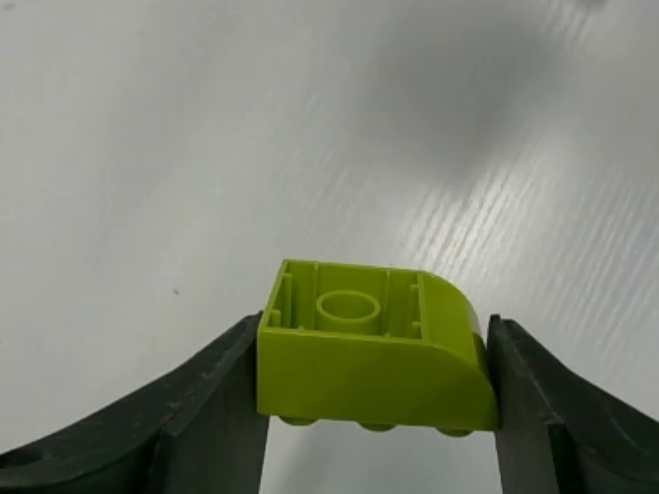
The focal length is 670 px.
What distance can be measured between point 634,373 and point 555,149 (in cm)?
9.8

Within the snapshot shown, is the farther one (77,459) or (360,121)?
(360,121)

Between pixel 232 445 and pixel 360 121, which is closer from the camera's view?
pixel 232 445

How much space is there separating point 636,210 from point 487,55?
0.299 ft

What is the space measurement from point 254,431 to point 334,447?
0.15 meters

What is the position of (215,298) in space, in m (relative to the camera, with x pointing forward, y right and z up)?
(0.291, -0.048, -0.022)

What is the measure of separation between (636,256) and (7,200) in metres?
0.27

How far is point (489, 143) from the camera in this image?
0.28 m

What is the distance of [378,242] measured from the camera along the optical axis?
28.1cm

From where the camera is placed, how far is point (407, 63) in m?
0.29

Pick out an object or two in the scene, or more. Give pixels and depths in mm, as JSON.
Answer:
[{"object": "yellow-green lego", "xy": [373, 348], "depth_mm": 122}]

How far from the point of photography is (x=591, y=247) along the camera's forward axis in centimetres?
26.5

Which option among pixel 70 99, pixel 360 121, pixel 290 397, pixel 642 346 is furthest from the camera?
pixel 70 99

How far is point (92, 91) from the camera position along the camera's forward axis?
1.023ft

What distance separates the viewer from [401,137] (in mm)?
285

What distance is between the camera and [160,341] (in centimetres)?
29.3

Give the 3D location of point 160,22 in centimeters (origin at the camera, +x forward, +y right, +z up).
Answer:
(31.0, -7.5, 10.0)

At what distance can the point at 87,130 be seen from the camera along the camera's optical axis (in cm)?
31.0
